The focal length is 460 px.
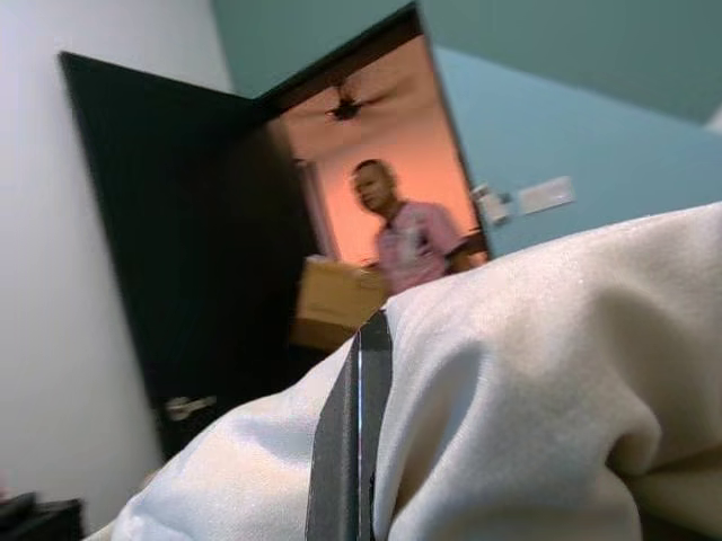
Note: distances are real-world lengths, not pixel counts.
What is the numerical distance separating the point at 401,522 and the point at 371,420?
0.048ft

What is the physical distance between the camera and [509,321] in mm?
67

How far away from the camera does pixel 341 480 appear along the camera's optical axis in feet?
0.227

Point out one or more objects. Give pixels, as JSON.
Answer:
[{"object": "open dark door", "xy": [170, 258]}, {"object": "cardboard box", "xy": [333, 299]}, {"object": "person", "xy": [395, 231]}]

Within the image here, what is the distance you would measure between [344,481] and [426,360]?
0.87 inches

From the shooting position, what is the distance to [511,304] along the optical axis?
0.069 m

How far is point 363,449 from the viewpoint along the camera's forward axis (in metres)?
0.068

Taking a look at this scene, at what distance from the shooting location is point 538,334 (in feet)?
0.216

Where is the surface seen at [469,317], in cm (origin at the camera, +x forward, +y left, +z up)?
(7.0, -1.6, -0.8)

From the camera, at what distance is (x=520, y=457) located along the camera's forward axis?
0.210 feet

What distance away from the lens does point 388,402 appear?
0.230 feet

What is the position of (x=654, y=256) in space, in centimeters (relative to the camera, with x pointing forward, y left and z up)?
(7.0, -4.5, 0.1)

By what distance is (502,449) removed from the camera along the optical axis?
6.4 cm
